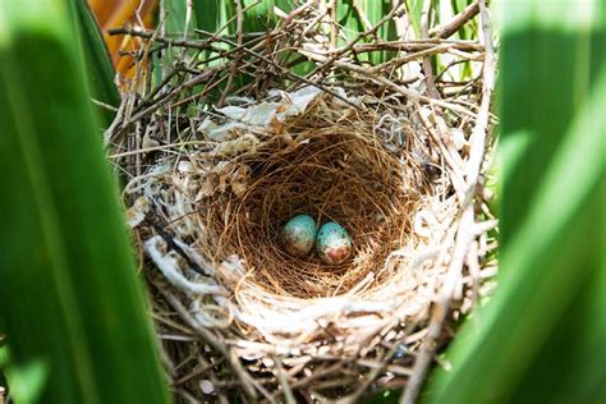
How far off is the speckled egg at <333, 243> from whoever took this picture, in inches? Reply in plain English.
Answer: The z-distance from the camera to the speckled egg at <333, 243> is 21.5 in.
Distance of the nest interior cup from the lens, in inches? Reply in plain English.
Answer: The distance between the lens and the nest interior cup is 22.5 in.
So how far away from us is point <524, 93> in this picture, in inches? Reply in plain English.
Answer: From the viewpoint of this photo, point <524, 93> is 12.2 in away.
